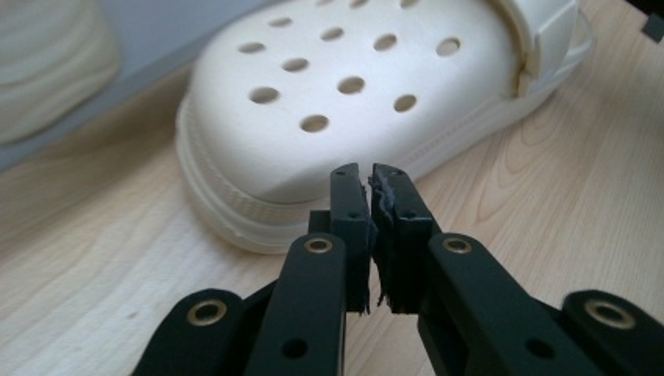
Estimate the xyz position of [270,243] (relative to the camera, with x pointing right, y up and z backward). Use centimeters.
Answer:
(-2.6, -2.4, -14.4)

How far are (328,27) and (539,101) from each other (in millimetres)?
162

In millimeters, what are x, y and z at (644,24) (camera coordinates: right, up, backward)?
(314, 165, -340)

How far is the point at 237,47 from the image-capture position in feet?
0.458

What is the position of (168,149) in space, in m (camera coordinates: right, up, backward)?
(-0.080, 0.019, -0.166)

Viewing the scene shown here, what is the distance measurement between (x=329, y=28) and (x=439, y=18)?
0.052m

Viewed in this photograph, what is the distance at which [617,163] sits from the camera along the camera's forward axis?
241 millimetres

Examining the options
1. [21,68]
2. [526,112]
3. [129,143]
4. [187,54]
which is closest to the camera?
[21,68]

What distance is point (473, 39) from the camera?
157mm

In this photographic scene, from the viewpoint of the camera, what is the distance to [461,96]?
0.155 m

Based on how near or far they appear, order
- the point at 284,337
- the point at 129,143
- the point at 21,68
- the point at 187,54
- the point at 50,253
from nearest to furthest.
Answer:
1. the point at 284,337
2. the point at 21,68
3. the point at 50,253
4. the point at 129,143
5. the point at 187,54

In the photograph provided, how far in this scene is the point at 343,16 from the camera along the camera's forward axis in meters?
0.160

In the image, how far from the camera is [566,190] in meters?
0.218

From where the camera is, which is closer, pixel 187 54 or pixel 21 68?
pixel 21 68

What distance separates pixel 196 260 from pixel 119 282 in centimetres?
3.0

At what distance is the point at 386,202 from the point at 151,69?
0.495 feet

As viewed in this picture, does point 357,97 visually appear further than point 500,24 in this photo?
No

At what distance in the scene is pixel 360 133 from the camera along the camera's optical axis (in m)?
0.121

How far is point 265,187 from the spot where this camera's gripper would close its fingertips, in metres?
0.036

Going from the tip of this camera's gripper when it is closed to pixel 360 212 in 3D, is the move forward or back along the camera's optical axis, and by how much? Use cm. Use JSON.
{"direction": "back", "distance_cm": 3.1}

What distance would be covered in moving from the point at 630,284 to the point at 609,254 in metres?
0.019

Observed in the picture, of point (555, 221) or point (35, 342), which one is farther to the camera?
point (555, 221)

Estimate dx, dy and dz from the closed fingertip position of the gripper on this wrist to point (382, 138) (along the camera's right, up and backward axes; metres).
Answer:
(0.009, 0.026, -0.013)

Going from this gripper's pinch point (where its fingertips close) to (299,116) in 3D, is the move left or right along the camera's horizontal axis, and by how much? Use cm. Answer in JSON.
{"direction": "left", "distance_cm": 2.2}

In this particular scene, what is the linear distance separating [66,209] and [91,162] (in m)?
0.024

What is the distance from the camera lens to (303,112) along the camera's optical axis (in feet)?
0.430

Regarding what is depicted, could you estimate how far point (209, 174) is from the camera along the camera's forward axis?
0.135 m
